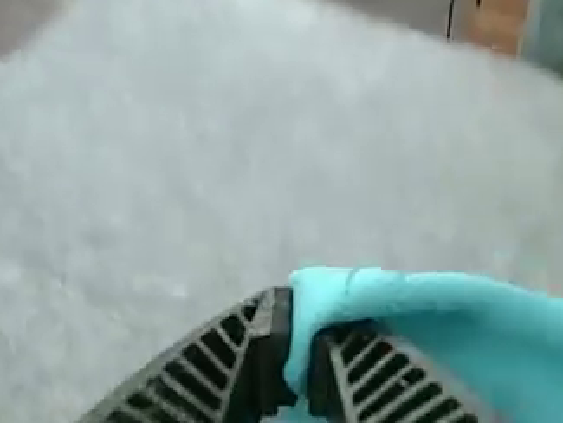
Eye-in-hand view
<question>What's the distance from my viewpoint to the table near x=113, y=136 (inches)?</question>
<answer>23.3 inches</answer>
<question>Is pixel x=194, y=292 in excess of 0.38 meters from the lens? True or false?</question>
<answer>True</answer>
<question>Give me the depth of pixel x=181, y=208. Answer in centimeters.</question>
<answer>54.3 centimeters</answer>
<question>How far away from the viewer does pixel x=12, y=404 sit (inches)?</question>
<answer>18.1 inches</answer>
